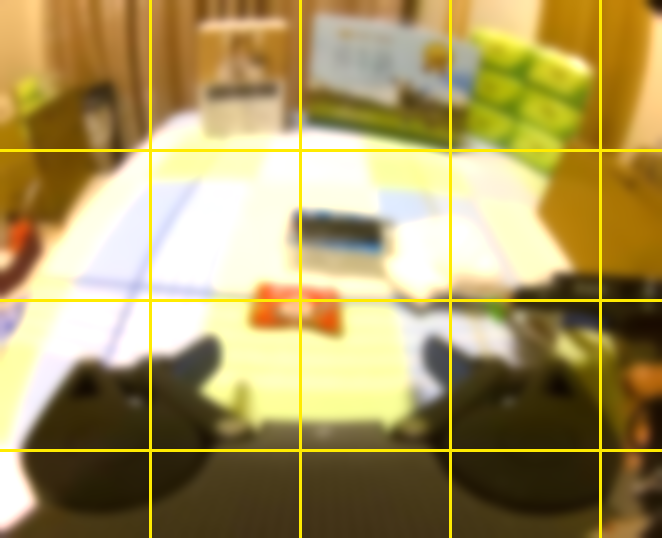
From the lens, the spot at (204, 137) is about 42.4 cm away.
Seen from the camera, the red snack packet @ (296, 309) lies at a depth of 21.5 cm.
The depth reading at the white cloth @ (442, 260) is 22.5 cm.
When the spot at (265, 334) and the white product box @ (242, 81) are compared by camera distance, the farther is the white product box @ (242, 81).
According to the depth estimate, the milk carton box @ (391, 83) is 42.0 cm from the camera.
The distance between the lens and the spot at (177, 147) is 40.9 cm.
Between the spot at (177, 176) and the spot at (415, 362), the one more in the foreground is the spot at (415, 362).
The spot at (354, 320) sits 22.7 cm from the camera.
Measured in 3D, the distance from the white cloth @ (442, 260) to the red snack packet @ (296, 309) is 11.6 cm.
